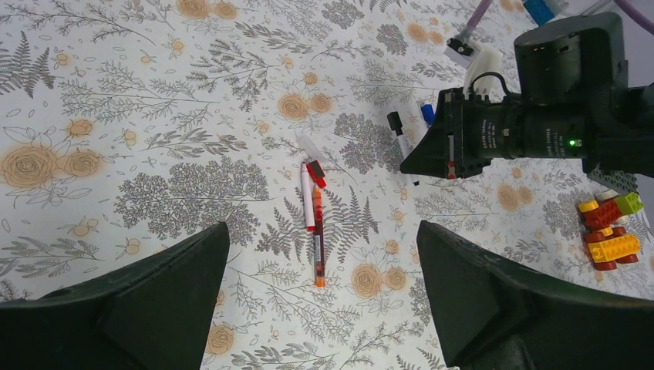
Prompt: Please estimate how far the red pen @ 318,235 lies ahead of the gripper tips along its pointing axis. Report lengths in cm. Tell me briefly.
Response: The gripper's remaining advance to be level with the red pen @ 318,235 is 12.4 centimeters.

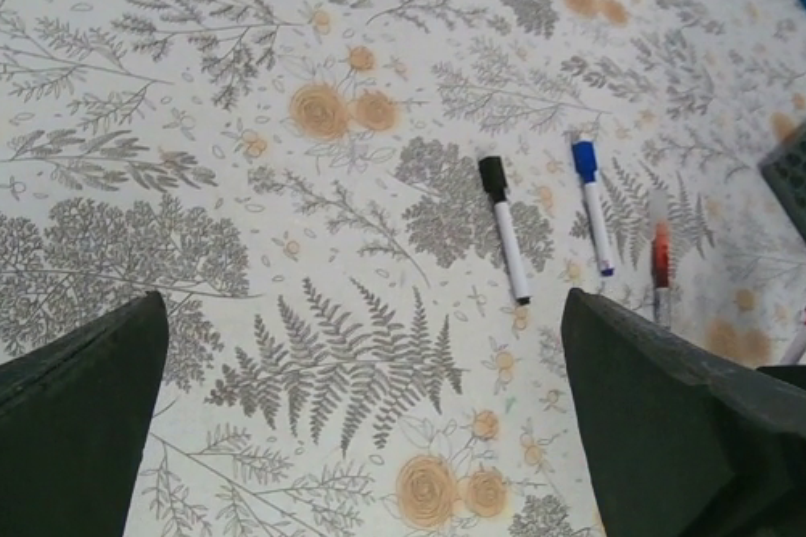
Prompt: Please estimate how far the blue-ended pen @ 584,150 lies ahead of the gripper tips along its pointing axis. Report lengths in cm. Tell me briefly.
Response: The gripper's remaining advance to be level with the blue-ended pen @ 584,150 is 29.8 centimeters.

